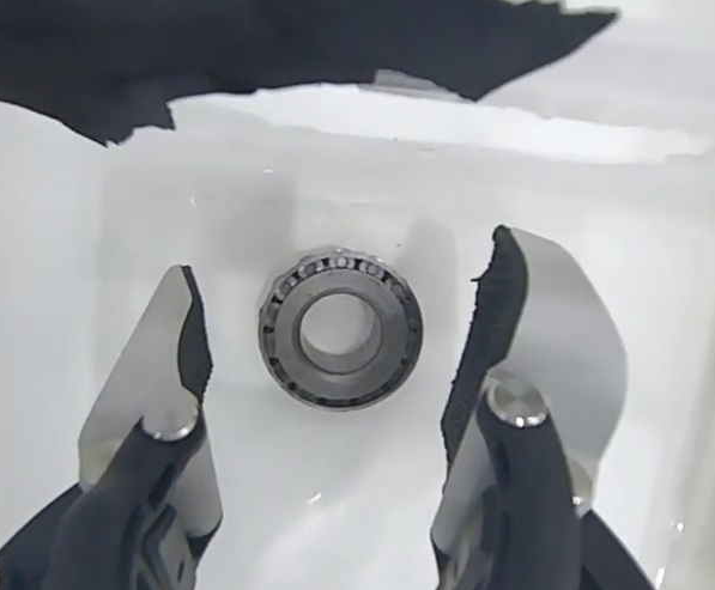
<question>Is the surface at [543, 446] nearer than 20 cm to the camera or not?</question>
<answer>yes</answer>
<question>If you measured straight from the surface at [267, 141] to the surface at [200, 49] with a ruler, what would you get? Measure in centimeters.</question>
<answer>The straight-line distance between the surface at [267, 141] and the surface at [200, 49] is 9.3 cm.</answer>
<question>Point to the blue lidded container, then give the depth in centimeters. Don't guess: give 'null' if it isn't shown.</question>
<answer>null</answer>
